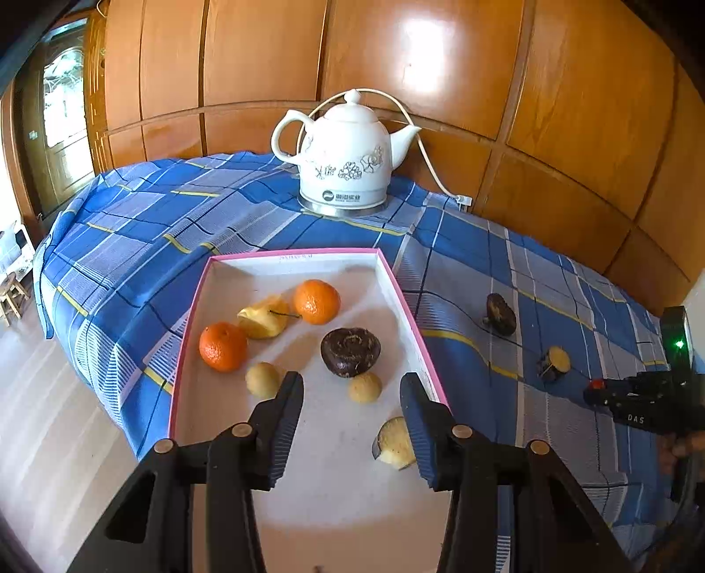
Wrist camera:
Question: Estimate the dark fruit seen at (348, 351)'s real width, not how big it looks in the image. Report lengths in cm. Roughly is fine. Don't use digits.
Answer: four centimetres

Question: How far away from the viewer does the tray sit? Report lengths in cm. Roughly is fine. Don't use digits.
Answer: fourteen centimetres

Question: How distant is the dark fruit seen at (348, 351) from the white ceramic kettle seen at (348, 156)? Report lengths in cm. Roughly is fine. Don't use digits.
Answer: twenty-eight centimetres

